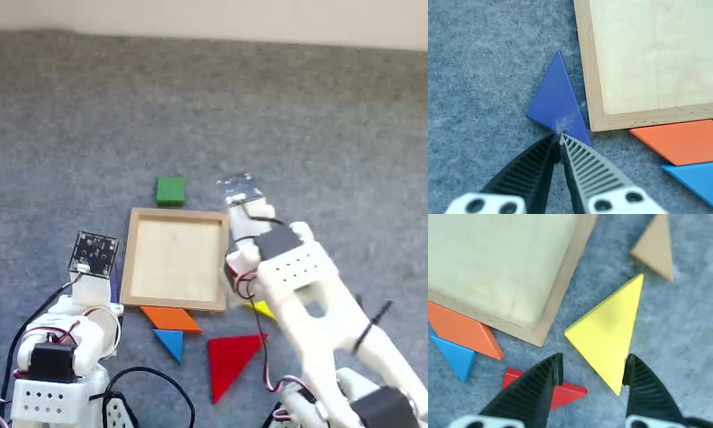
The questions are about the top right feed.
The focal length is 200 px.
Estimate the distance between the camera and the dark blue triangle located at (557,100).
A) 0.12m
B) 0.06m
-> A) 0.12m
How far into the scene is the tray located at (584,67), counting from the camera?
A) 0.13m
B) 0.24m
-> A) 0.13m
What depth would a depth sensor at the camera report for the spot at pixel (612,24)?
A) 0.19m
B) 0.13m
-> B) 0.13m
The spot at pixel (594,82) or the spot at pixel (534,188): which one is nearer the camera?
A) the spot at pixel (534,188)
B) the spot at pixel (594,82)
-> A) the spot at pixel (534,188)
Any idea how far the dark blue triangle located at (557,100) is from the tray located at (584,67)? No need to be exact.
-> 0.03m
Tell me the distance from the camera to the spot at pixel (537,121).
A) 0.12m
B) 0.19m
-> A) 0.12m
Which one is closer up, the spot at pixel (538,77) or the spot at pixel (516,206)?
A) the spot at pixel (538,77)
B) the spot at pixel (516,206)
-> B) the spot at pixel (516,206)
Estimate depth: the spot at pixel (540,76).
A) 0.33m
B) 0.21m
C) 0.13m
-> C) 0.13m
